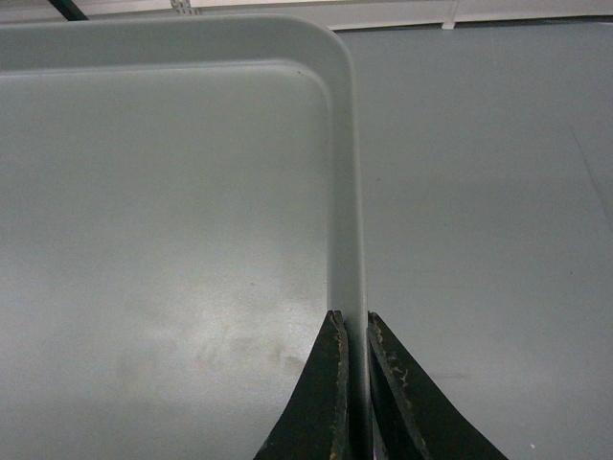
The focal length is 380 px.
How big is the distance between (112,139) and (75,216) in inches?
1.28

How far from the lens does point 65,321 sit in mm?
110

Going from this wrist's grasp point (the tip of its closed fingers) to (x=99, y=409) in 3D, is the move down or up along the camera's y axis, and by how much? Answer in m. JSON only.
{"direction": "down", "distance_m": 0.023}

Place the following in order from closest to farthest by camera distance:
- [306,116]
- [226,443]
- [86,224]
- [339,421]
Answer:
[339,421] → [226,443] → [86,224] → [306,116]

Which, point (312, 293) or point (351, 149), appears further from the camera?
point (351, 149)

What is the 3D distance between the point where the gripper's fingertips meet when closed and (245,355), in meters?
0.03

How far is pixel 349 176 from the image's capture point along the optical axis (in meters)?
0.13

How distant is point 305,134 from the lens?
5.56 inches

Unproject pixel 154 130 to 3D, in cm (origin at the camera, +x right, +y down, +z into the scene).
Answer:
(-5.8, -3.9, 14.0)

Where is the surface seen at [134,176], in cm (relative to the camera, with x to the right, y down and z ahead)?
(-6.0, -2.0, 12.9)

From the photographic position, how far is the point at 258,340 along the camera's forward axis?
0.344 ft

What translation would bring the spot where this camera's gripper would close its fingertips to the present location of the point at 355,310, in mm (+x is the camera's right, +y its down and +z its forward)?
(1, -5, -9)

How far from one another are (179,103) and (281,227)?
71 millimetres

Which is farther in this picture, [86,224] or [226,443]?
[86,224]

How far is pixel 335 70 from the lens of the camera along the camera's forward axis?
144 mm

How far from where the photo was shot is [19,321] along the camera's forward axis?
0.11 metres

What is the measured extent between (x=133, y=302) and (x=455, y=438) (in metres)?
0.09

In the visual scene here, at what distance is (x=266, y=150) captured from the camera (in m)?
0.13

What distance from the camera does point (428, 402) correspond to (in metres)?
0.07

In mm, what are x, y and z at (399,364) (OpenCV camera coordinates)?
(18, 26, 78)

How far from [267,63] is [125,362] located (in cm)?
12.1

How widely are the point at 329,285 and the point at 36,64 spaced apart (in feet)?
0.52

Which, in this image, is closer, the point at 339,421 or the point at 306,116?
the point at 339,421

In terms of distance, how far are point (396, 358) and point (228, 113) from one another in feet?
0.36

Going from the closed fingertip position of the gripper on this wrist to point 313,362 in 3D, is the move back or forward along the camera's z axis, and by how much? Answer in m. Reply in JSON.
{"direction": "back", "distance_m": 0.022}

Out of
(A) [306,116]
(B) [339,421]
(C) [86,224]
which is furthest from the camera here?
(A) [306,116]

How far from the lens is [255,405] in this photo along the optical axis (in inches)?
3.86
